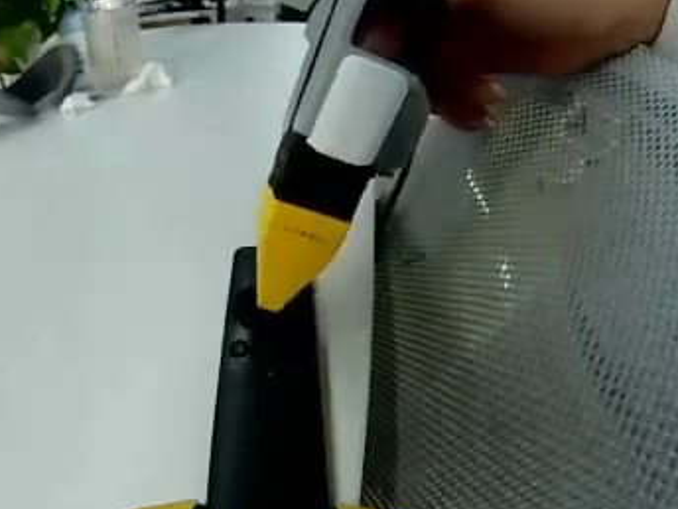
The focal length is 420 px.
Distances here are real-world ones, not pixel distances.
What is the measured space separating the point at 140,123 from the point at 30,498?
386mm

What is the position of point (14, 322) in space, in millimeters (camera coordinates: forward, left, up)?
(165, 166, -32)

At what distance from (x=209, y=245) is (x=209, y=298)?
0.045 metres

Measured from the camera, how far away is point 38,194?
26.7 cm

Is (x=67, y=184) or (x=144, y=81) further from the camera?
(x=144, y=81)

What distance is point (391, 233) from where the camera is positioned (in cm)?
26.0

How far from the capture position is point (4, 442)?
0.114m

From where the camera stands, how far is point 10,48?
1.302 feet

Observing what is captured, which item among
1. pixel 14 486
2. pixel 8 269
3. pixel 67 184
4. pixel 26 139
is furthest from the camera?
pixel 26 139

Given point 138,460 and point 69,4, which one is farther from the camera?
point 69,4

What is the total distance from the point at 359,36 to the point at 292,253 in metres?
0.078

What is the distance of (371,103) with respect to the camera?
0.127 meters

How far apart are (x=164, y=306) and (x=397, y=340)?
0.381ft

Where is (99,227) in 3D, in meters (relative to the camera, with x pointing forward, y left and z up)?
(0.235, 0.152, 0.020)

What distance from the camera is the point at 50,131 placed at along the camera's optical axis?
385 millimetres

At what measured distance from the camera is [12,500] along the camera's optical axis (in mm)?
97

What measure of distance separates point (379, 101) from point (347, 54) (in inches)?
0.71

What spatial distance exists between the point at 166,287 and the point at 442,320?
0.450ft

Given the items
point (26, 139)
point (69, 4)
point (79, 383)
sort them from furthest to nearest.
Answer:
1. point (69, 4)
2. point (26, 139)
3. point (79, 383)

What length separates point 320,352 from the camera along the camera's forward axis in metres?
0.177

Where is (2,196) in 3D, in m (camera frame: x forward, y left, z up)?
(0.265, 0.278, 0.058)

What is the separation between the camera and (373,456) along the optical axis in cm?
16.4
